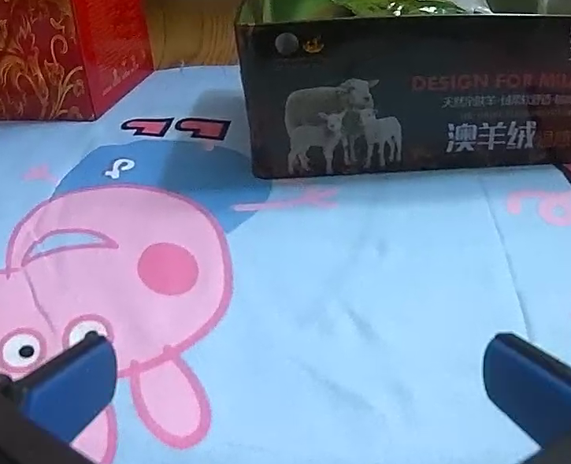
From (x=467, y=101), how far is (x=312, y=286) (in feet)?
0.408

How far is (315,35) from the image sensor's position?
0.863 feet

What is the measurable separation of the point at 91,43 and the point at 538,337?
0.336 meters

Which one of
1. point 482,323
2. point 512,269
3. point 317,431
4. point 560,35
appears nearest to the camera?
point 317,431

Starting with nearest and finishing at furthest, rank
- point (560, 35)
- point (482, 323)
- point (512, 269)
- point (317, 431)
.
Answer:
1. point (317, 431)
2. point (482, 323)
3. point (512, 269)
4. point (560, 35)

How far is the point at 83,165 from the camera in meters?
0.340

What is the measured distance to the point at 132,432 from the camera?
7.40 inches

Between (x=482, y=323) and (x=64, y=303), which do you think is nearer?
(x=482, y=323)

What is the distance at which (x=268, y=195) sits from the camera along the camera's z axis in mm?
296

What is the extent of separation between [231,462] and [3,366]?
4.11 inches

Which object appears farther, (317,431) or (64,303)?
(64,303)

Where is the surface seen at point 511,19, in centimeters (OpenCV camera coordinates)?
(10.8, -10.1, 25.3)

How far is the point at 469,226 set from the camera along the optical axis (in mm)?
260

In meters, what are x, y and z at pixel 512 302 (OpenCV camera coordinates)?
(0.089, 0.029, 0.219)

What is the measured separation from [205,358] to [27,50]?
0.285 metres

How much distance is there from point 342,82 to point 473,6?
0.486ft

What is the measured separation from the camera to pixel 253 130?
0.967ft

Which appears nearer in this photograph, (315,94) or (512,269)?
(512,269)

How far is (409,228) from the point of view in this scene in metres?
0.264

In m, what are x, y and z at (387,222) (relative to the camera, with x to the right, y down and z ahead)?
(0.047, -0.004, 0.268)

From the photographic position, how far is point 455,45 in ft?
0.860

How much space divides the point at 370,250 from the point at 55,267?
146 millimetres

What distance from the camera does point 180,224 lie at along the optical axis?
281 millimetres
